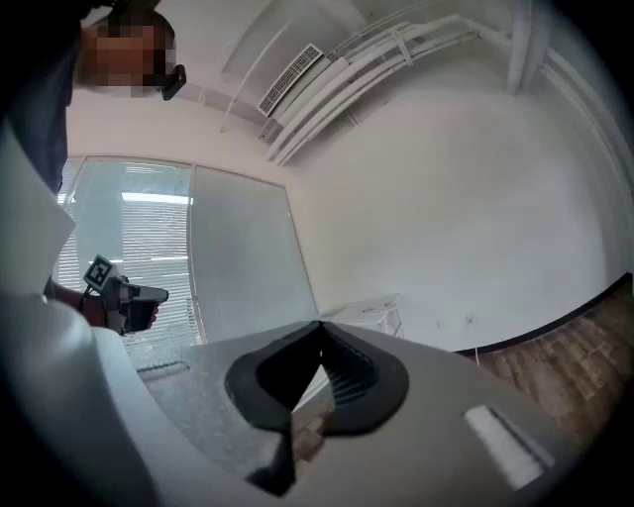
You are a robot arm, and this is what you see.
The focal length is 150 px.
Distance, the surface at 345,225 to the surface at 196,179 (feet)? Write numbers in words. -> five feet
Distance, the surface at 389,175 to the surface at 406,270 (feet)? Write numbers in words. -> three feet
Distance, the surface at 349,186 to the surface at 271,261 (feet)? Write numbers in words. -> three feet
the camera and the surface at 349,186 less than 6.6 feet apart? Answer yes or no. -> yes
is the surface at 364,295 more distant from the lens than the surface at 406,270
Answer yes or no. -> yes
